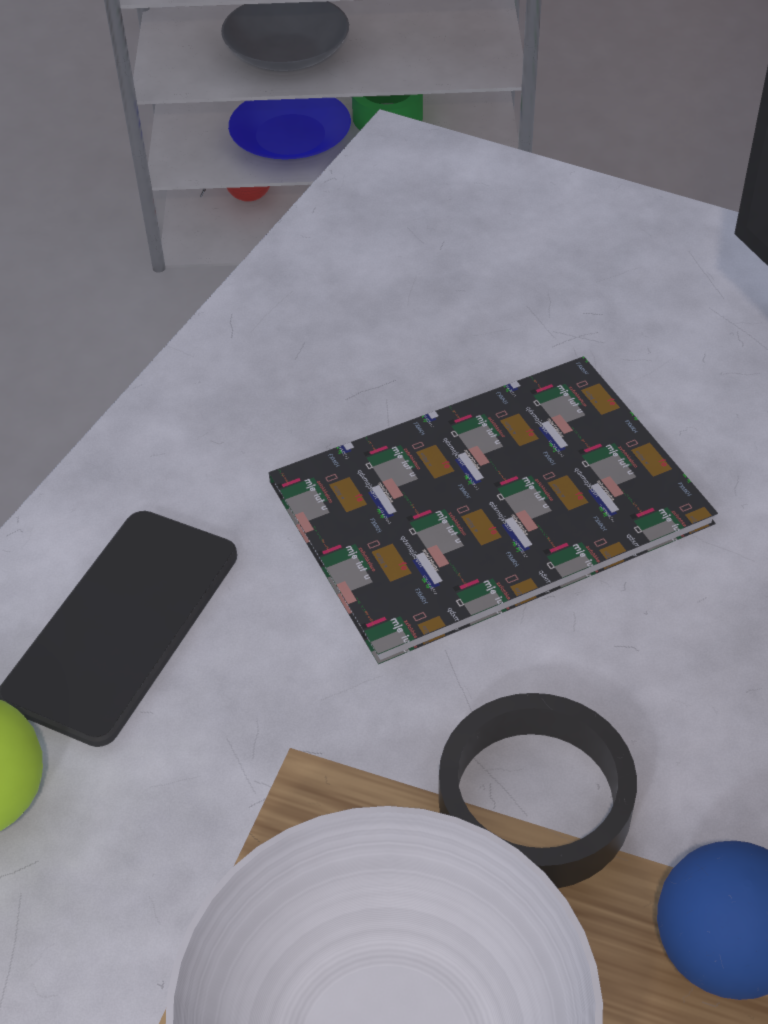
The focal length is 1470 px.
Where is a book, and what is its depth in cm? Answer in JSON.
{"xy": [486, 506], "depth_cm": 82.9}
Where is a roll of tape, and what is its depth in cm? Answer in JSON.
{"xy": [568, 729], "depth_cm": 72.9}
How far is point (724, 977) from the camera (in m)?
0.613
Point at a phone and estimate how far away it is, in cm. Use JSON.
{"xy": [118, 628], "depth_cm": 78.1}
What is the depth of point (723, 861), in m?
0.624
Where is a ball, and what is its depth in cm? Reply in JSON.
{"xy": [719, 919], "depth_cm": 61.0}
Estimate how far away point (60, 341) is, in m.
2.125
